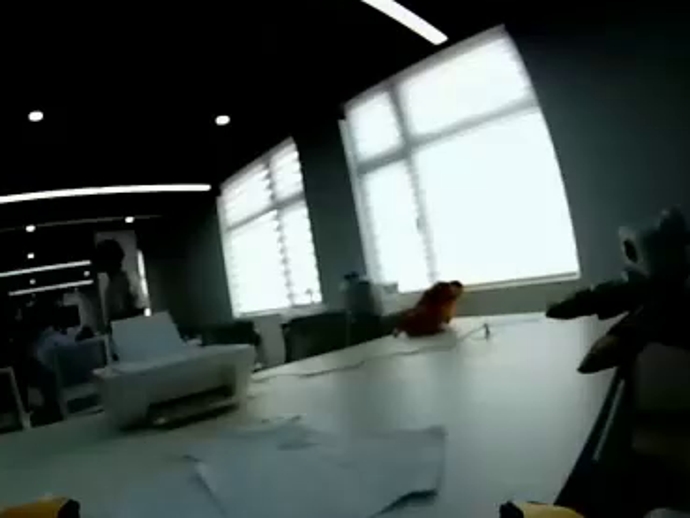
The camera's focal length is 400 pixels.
true distance the point at (606, 187) to the point at (511, 489) - 7.2 feet.
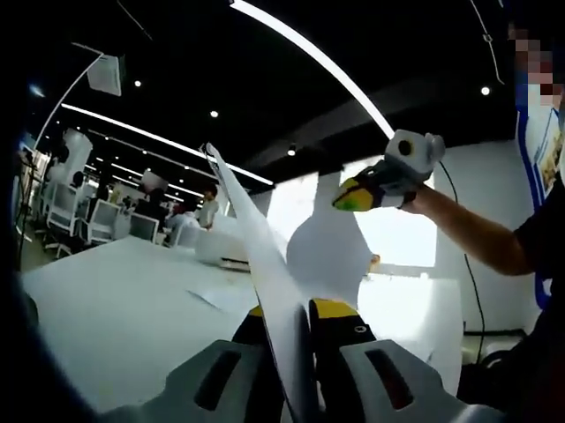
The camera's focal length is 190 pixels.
true distance the point at (257, 196) to the point at (452, 156) - 18.2 feet.
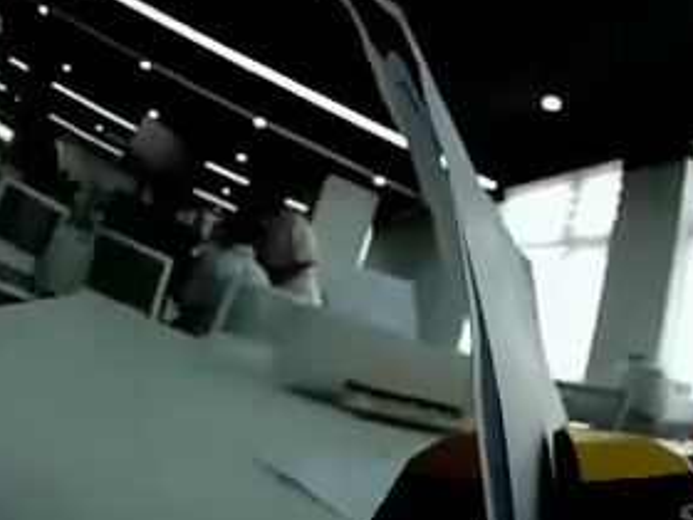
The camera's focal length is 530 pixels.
true distance the point at (585, 184) to the point at (632, 281) - 3.7 feet.
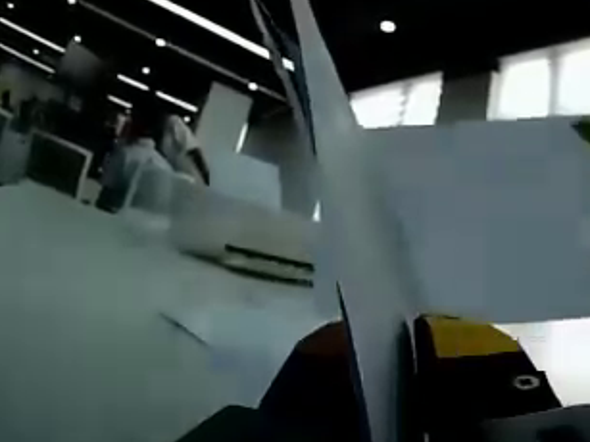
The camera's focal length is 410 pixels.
true distance the point at (191, 319) to the point at (300, 187) - 16.5 feet.
